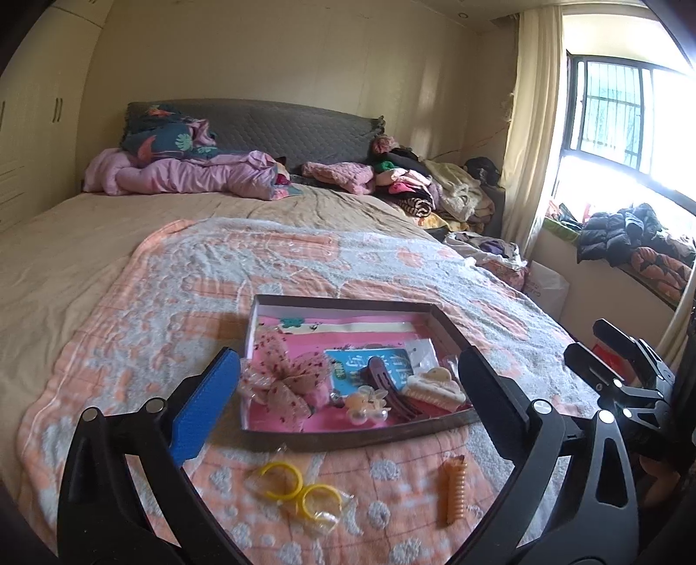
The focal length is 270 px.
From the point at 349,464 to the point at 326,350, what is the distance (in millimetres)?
166

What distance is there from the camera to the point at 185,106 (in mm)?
1480

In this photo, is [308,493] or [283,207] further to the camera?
[283,207]

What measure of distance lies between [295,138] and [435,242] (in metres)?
1.423

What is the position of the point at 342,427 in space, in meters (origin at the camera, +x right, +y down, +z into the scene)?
(-0.005, 0.153, 0.243)

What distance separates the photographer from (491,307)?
1.855ft

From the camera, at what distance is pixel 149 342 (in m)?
0.274

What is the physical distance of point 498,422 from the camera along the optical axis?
0.229 ft

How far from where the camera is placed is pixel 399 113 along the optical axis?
6.904ft

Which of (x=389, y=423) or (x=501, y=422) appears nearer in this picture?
(x=501, y=422)

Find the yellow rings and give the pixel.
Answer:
(299,488)

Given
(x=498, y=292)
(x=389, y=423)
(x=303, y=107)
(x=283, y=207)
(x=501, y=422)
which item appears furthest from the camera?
(x=303, y=107)

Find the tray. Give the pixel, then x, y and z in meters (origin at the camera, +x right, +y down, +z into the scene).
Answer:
[361,435], at (0.013, 0.142, 0.209)

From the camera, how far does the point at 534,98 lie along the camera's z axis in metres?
1.262

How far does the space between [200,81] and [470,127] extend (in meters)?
2.500

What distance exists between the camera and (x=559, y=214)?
5.172 ft

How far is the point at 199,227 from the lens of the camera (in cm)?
64.3

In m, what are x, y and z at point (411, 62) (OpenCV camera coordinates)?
(0.607, -2.019, 1.877)

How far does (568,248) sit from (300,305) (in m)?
1.799
